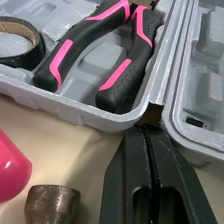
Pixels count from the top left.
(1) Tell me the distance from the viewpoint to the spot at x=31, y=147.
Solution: 10.0 cm.
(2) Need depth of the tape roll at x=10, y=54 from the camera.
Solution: 10.6 cm.
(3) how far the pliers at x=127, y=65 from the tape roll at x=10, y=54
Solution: 6.5 cm.
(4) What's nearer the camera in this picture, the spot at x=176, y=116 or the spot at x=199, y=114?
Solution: The spot at x=176, y=116.
